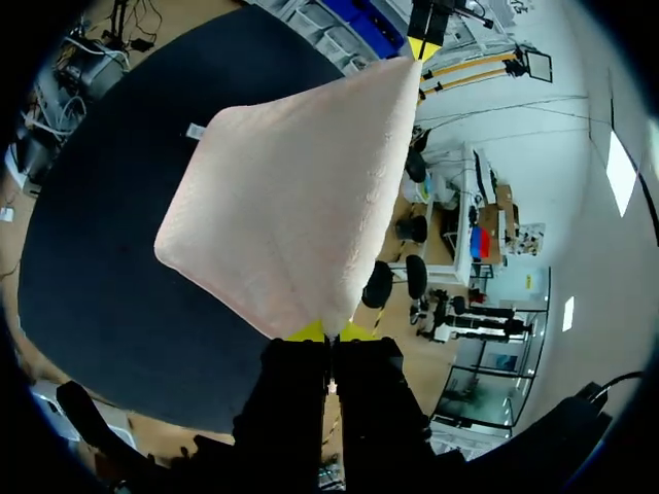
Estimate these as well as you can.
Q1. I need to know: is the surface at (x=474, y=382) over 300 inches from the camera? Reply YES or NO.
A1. NO

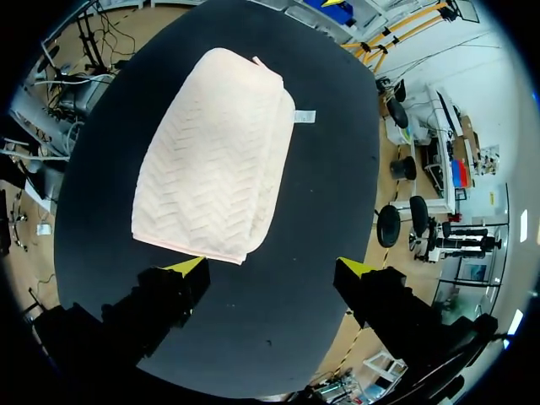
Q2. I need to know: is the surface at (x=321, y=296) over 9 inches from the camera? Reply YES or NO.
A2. YES

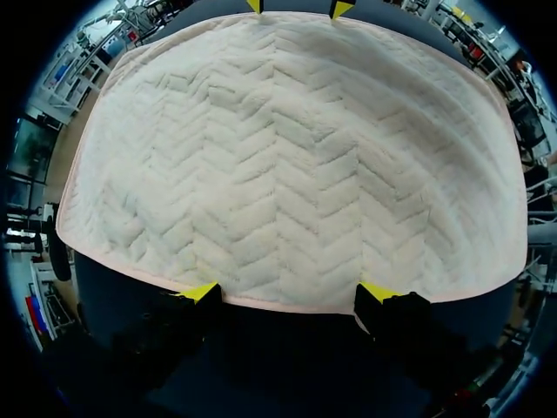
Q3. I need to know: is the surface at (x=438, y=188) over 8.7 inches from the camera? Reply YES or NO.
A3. NO

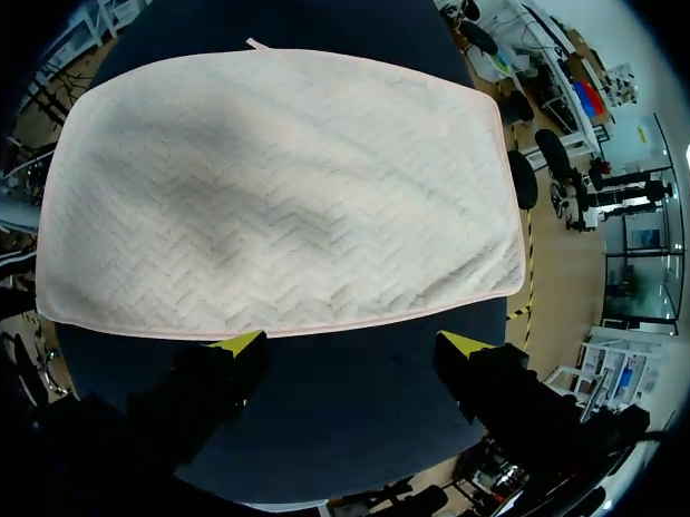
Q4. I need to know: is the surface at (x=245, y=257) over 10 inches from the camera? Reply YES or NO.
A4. NO

